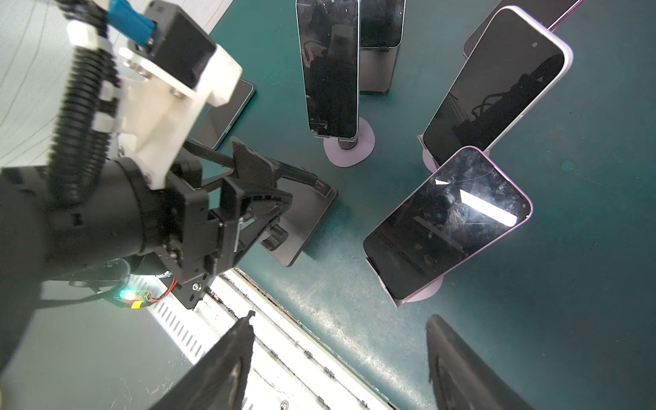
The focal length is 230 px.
Question: What translation, sideways and vertical only, points the jaws at the purple-framed phone at column 550, row 20?
Answer: Right by 226 millimeters, up by 136 millimeters.

Question: Report the distance the purple-framed phone at column 550, row 20 lies ahead of the fingertips along the gripper's heading.
Answer: Approx. 232 millimeters.

